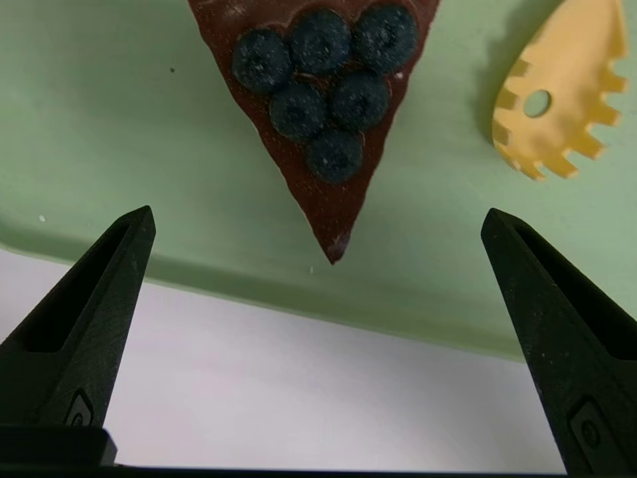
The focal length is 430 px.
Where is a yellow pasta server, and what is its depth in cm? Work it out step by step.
Position in the image: (561, 113)
Opposite edges: (516, 59), (612, 106)
Size in the image = √((612 - 516)² + (106 - 59)²) = 107 px
True size ≈ 3.7 cm
Distance = focal length · true size / size in the image = 430 · 3.7 / 107 = 14.9 cm
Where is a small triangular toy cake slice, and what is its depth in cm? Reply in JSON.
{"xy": [319, 113], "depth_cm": 11.6}
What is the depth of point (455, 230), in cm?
17.9
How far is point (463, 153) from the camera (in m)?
0.166
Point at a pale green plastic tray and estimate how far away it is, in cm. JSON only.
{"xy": [51, 166], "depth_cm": 18.1}
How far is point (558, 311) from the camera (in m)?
0.083
